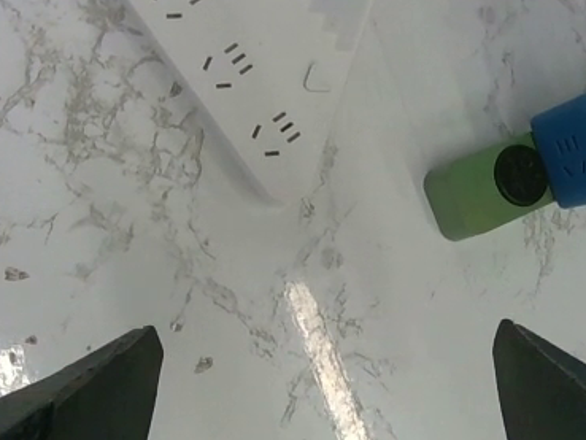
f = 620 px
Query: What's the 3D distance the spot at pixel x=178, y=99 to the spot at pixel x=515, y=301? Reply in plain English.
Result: 23.8 centimetres or so.
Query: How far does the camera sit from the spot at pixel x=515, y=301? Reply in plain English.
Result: 38.6 centimetres from the camera.
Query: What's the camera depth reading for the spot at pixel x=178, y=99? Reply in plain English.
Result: The camera is 34.9 centimetres from the spot at pixel x=178, y=99.
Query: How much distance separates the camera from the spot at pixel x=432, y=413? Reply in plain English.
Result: Its depth is about 36.2 centimetres.
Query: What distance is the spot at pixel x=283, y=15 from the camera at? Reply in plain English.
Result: Somewhere near 32.7 centimetres.
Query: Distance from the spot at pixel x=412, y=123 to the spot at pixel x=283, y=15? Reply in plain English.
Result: About 10.7 centimetres apart.
